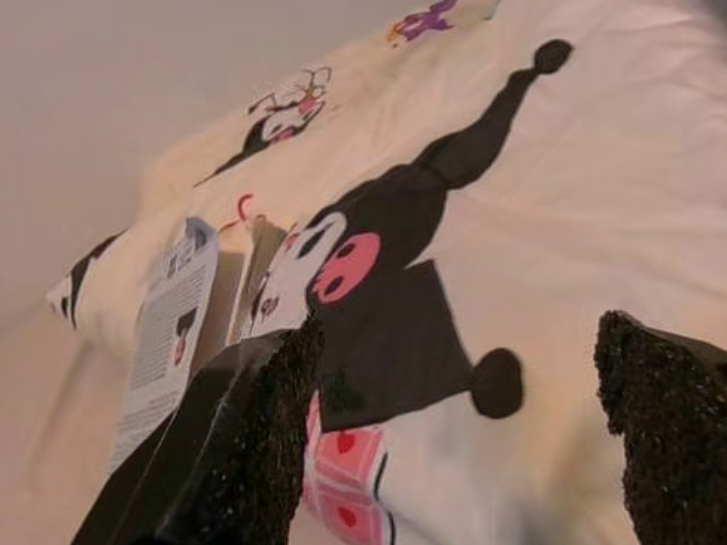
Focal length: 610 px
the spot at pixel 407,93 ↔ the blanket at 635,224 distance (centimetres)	25.6
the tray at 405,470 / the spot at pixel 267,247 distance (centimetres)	tray not visible
